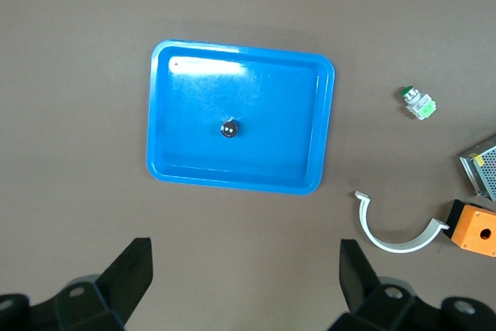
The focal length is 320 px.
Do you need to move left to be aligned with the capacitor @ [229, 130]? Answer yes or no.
yes
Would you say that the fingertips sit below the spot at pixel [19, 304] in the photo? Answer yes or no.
no
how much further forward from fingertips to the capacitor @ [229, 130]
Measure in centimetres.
41.5 cm
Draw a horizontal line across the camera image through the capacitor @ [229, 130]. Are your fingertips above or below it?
below
